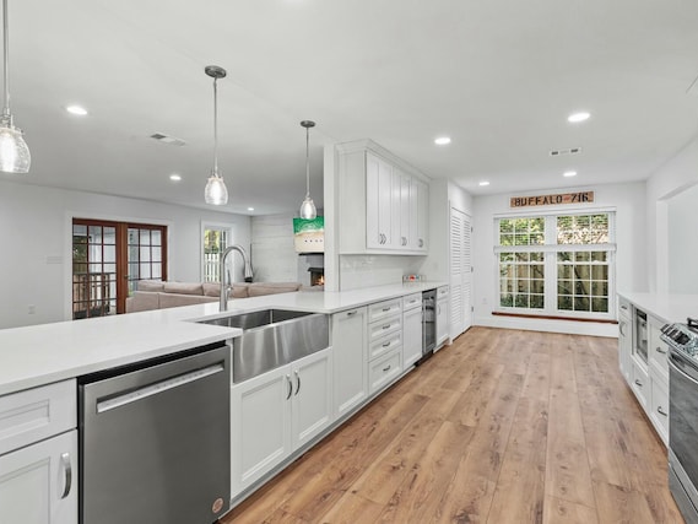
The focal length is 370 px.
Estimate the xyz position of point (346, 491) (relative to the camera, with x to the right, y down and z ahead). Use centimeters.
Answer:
(-1, 120, 194)

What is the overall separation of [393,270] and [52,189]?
5.46 m

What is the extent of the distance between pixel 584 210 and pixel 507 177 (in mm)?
1651

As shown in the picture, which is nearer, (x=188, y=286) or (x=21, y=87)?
(x=21, y=87)

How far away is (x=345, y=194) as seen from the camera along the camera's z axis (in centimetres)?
369

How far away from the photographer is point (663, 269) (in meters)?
4.65

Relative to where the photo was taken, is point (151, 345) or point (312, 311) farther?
point (312, 311)

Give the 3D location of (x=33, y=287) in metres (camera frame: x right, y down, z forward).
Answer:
(-4.78, 0.39, 5.51)

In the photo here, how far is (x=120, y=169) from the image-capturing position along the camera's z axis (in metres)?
4.67

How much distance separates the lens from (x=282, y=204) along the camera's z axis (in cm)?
769

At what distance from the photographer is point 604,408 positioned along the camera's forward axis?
301cm

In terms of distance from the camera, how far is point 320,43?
1.92 m

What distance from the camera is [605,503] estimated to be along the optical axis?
73.4 inches

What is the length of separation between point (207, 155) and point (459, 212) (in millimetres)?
3725

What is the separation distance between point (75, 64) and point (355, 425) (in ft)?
9.56

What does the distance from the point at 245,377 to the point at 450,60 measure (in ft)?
6.69

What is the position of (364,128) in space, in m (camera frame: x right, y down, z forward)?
(0.14, -1.16, 3.20)

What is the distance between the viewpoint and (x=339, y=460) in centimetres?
222

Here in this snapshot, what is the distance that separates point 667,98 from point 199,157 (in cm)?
422

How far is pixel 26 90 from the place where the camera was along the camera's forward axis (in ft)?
7.91

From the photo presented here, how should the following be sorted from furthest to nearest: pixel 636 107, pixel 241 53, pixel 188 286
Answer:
pixel 188 286
pixel 636 107
pixel 241 53

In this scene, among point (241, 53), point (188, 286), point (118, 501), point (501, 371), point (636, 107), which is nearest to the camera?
point (118, 501)
